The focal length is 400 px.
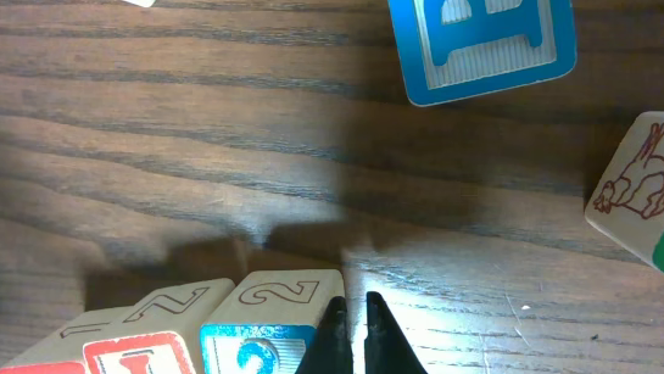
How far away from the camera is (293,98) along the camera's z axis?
10.8 centimetres

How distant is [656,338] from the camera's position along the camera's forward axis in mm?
102

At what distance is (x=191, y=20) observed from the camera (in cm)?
10.9

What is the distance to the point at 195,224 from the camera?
12.2 centimetres

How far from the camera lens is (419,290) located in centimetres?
11.2

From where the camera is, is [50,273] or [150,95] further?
[50,273]

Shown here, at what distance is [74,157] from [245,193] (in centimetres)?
5.7

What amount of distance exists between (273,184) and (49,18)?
82mm

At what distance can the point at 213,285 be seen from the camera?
4.71 inches

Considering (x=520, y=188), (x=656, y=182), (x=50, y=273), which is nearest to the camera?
(x=656, y=182)

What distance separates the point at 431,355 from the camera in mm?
116

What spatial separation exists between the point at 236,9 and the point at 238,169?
4.4cm

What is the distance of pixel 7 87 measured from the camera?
12.5cm

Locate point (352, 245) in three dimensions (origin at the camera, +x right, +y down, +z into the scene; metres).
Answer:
(0.006, 0.017, 0.114)

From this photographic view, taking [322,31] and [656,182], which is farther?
[322,31]

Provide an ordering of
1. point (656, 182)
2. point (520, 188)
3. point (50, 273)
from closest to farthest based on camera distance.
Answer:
point (656, 182)
point (520, 188)
point (50, 273)

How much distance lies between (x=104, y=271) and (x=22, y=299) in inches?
1.45

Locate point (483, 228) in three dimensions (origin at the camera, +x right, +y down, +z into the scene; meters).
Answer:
(0.041, 0.011, 0.105)

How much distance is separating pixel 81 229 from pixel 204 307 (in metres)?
0.056

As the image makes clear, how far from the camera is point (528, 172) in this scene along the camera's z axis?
0.328 ft

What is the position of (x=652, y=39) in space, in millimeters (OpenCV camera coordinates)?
(75, -34, 89)

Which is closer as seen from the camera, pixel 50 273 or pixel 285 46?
pixel 285 46

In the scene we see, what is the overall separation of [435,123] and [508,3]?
0.039 metres
